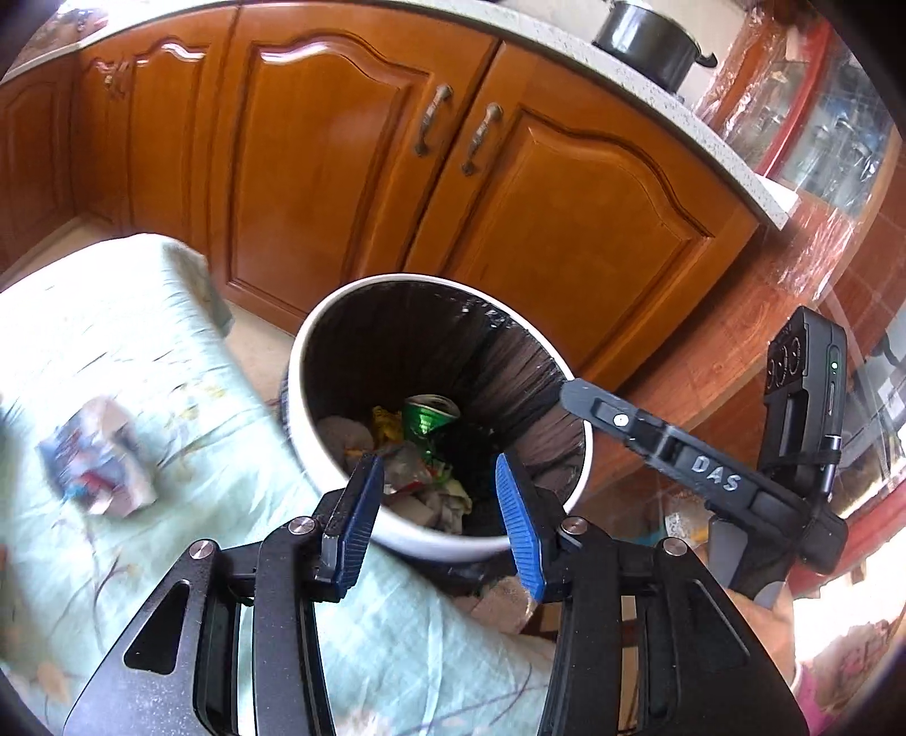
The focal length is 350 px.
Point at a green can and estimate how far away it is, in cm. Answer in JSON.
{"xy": [426, 412], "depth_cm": 29.6}
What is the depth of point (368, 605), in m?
0.132
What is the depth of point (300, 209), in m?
0.517
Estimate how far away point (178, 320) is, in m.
0.182
